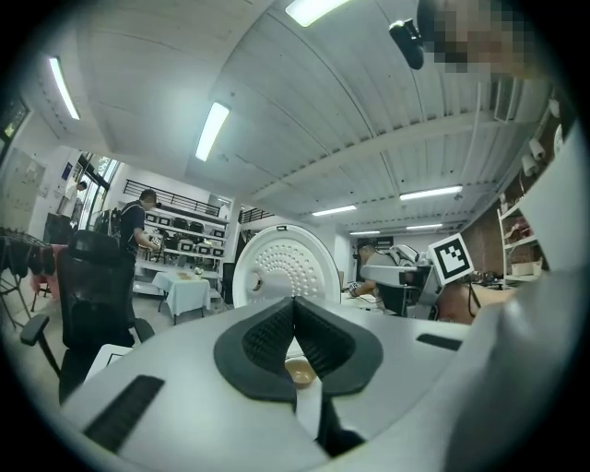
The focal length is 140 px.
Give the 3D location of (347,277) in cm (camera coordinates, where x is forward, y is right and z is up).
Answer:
(513.7, 211.5, -185.5)

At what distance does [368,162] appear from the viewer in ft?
6.725

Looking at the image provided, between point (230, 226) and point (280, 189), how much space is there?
1521mm

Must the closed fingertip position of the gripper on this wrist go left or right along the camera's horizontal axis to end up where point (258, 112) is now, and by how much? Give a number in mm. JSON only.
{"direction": "left", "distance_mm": 442}

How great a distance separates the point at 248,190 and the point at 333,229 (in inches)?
121.38

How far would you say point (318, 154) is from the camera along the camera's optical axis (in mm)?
2076

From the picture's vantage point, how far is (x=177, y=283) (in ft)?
4.708

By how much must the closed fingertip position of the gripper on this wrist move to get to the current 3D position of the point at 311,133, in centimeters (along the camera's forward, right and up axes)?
(156.6, 23.4, 140.7)

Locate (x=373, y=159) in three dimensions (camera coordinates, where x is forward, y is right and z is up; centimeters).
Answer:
(195.8, 132.2, 117.7)

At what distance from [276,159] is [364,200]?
248.4 centimetres

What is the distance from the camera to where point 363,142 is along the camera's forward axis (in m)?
1.646

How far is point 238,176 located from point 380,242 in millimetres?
5451

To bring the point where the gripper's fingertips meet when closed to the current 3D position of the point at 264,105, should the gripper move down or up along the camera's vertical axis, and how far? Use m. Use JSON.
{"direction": "up", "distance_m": 1.534}

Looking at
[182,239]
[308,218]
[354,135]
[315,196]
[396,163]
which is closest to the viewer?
[354,135]

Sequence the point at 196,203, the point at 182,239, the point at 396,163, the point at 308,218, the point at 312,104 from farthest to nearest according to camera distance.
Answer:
the point at 196,203
the point at 308,218
the point at 182,239
the point at 396,163
the point at 312,104

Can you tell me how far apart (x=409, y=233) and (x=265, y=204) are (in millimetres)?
5372

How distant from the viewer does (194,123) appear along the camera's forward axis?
4.631ft

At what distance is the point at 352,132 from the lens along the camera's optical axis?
60.98 inches

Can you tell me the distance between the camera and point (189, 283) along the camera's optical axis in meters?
1.606

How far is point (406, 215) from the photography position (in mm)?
3781

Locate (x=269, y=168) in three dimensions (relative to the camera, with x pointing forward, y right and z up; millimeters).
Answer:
(2553, -466, 1230)

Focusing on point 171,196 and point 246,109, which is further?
point 171,196

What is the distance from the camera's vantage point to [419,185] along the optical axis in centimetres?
228.1

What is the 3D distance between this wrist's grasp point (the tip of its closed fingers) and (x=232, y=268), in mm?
2571

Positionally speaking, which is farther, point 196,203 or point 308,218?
point 196,203

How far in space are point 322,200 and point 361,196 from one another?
1.050m

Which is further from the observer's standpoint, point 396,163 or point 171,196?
point 171,196
